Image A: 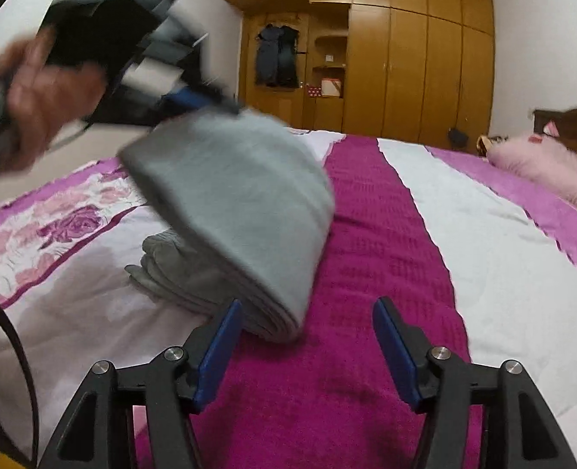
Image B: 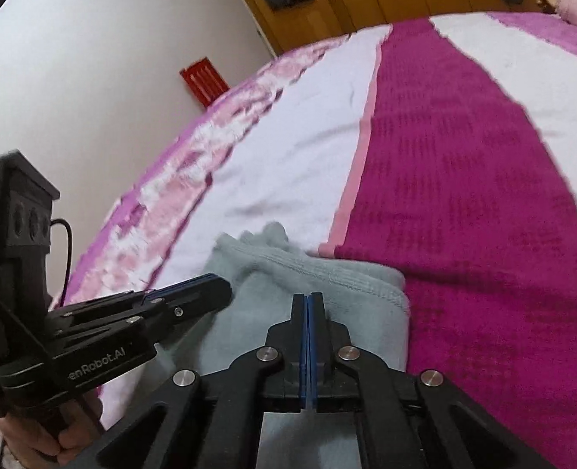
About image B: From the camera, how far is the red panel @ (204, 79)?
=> 181.6 cm
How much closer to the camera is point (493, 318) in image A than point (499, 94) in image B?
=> 3.5 cm
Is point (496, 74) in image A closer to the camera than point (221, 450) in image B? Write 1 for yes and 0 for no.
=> 0
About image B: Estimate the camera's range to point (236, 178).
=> 32.2 cm
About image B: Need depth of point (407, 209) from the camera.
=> 17.3 cm
